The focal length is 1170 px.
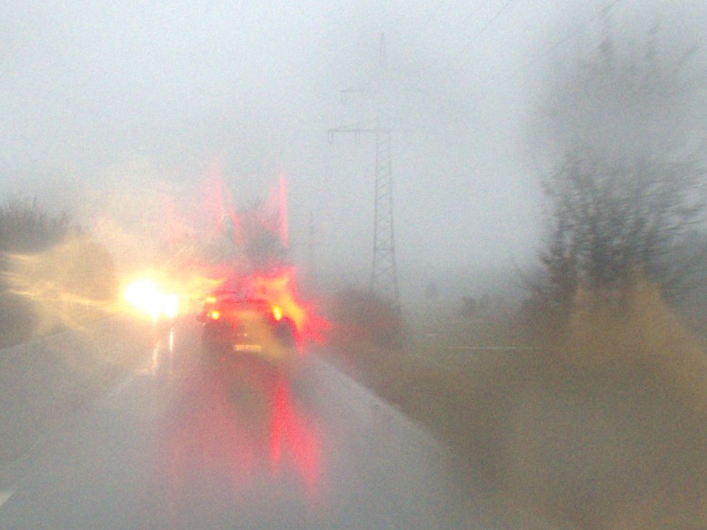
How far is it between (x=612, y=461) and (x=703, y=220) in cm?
961

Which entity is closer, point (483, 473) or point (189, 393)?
point (483, 473)

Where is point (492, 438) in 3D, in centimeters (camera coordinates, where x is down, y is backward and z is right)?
(168, -1204, 141)

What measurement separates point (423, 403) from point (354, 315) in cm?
3276

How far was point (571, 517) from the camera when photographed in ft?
26.6

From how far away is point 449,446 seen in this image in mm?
12038

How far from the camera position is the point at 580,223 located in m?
21.5

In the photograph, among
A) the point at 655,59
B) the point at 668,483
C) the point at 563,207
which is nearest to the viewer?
the point at 668,483

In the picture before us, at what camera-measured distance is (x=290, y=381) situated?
20639mm

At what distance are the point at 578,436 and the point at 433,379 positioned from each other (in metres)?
8.20

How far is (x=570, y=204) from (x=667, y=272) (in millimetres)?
4256

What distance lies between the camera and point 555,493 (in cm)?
917

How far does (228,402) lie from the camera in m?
20.6

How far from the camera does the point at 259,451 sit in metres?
20.5

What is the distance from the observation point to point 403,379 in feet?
63.3

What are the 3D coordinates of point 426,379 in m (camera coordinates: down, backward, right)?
(1.82, -19.68, 1.20)

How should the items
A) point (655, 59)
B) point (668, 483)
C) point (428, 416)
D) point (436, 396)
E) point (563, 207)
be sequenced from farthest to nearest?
point (563, 207), point (655, 59), point (436, 396), point (428, 416), point (668, 483)

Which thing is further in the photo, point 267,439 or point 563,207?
point 563,207

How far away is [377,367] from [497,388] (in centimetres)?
481

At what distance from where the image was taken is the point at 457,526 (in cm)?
787

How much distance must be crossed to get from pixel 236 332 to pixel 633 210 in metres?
7.29

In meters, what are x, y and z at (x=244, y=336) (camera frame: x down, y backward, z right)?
(1.20, -20.62, -1.92)

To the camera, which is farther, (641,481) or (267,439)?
(267,439)
